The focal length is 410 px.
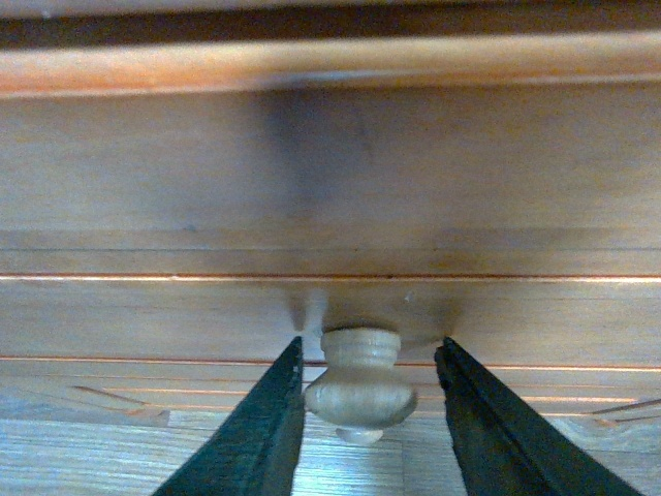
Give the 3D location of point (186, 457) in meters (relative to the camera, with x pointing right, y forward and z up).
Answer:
(-0.139, 0.390, -0.195)

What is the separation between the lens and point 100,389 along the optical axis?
8.15 inches

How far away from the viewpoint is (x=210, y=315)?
8.8cm

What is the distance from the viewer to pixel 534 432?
0.219ft

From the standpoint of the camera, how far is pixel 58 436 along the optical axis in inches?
16.04

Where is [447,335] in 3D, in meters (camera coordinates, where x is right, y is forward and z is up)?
(0.028, 0.098, -0.019)

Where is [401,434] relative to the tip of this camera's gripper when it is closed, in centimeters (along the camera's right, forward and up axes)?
(5.9, 28.7, -14.9)

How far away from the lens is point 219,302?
0.081m

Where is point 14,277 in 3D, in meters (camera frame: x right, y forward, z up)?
(-0.056, 0.072, -0.004)

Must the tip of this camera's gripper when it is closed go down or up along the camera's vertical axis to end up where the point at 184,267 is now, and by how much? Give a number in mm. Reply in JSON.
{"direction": "up", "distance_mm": 20}

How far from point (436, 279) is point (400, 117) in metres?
0.035

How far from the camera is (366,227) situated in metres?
0.057

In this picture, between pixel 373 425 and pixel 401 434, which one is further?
pixel 401 434

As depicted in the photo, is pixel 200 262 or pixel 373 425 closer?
pixel 200 262

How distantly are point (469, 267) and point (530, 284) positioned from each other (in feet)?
0.043

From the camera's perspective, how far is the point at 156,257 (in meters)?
0.065

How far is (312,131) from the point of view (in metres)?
0.043

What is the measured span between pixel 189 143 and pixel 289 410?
52mm

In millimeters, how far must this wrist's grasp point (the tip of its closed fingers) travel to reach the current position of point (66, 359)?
97

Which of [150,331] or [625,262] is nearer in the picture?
[625,262]

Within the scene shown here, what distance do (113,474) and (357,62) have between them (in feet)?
1.536

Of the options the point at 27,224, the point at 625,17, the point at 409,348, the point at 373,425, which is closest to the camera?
the point at 625,17

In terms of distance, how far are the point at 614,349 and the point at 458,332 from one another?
4.0cm

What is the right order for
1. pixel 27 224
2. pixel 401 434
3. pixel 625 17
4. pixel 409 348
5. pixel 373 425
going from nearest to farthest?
1. pixel 625 17
2. pixel 27 224
3. pixel 373 425
4. pixel 409 348
5. pixel 401 434

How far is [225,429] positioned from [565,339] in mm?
77

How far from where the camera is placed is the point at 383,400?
8.6 centimetres

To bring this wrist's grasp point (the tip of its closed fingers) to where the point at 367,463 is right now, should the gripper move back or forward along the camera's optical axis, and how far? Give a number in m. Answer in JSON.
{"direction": "forward", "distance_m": 0.277}
